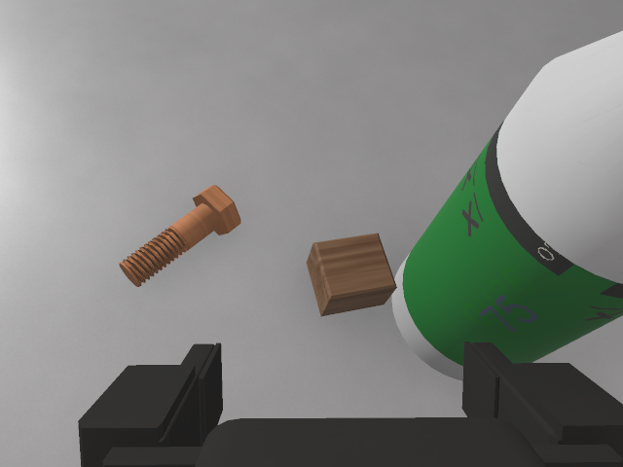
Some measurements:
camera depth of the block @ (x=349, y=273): 19.8 cm
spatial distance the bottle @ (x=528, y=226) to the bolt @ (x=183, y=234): 12.4 cm
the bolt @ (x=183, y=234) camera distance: 20.1 cm
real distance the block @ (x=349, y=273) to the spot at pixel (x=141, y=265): 7.7 cm
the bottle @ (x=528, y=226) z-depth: 12.9 cm
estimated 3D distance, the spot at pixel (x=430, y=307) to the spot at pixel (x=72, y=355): 12.7 cm
